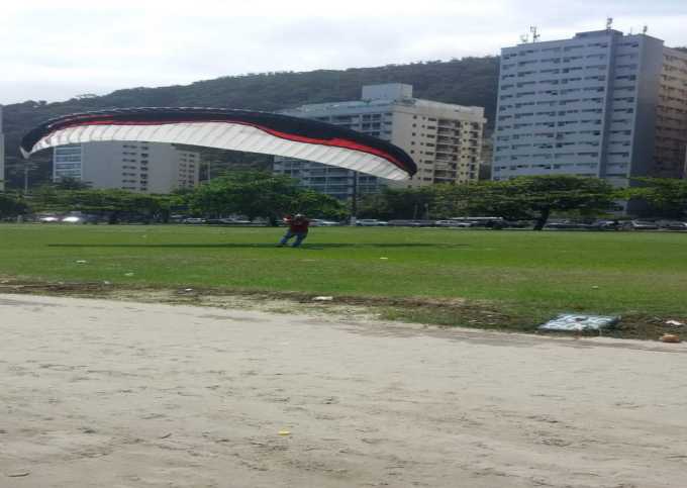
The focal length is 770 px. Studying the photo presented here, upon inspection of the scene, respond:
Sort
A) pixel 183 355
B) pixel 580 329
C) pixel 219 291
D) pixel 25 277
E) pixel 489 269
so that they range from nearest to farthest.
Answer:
pixel 183 355, pixel 580 329, pixel 219 291, pixel 25 277, pixel 489 269

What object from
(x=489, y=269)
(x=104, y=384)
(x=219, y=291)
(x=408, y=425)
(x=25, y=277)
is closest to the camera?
(x=408, y=425)

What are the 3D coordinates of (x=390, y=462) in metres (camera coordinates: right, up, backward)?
(0.27, -1.26, -4.47)

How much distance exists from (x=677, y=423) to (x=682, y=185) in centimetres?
8187

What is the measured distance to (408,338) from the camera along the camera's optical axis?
889 centimetres

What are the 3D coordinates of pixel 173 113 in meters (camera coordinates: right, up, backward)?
(-6.52, 4.99, -29.62)

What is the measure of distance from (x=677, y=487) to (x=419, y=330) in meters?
5.52

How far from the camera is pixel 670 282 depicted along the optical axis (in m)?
15.7

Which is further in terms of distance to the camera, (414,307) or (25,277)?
(25,277)

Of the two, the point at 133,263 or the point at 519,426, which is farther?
the point at 133,263

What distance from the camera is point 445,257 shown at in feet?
81.1

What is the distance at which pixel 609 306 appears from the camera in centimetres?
1148

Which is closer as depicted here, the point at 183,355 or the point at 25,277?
the point at 183,355

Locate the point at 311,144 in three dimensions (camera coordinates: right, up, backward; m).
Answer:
(-1.25, 3.88, -30.28)

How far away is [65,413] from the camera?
17.5ft

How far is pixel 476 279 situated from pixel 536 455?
11786 millimetres

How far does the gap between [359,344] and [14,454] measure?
4477mm

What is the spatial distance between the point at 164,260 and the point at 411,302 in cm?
1157

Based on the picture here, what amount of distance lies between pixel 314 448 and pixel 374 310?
668cm

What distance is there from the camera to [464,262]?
22.2 m

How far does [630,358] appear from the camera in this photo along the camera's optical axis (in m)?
7.74

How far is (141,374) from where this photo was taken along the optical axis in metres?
6.63

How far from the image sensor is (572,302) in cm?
1203
